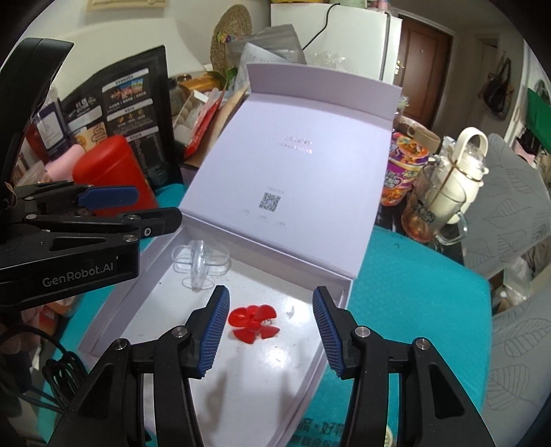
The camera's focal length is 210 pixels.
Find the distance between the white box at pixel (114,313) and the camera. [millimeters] 182mm
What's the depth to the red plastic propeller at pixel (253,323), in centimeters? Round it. 19cm
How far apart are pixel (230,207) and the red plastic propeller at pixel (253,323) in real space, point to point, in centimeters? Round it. 13cm
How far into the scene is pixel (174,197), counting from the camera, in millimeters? 340mm
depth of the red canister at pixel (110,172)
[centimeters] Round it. 21cm
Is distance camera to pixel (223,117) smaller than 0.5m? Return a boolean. true
